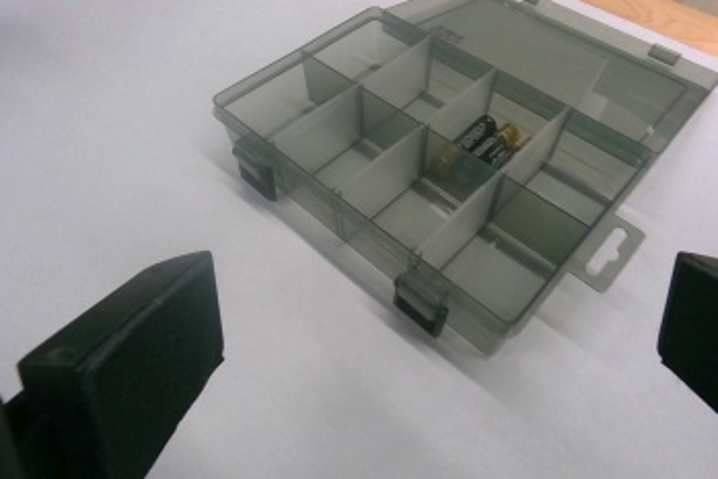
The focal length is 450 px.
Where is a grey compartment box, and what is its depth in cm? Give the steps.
Position in the image: (346, 118)
Edge pixels: (278, 60), (641, 235)
Span in the image = √((641 - 278)² + (235 - 60)²) = 403 px
Real span ≈ 21.5 cm
Distance = focal length × real span / span in the image = 450 × 21.5 / 403 = 24.0 cm
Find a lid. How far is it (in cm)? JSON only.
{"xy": [620, 77], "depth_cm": 30.8}
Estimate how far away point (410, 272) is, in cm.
19.1
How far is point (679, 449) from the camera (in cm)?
18.6
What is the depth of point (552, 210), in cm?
20.4
